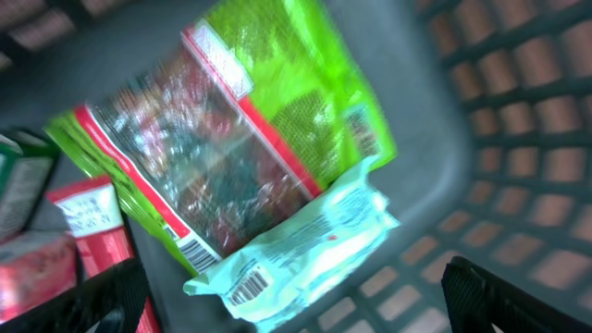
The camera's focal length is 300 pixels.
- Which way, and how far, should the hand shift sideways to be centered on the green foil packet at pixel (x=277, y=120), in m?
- 0.011m left or so.
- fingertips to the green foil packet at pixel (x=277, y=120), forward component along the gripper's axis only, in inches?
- Around 4.5in to go.
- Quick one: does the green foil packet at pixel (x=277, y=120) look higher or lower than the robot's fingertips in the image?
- The green foil packet at pixel (x=277, y=120) is higher in the image.
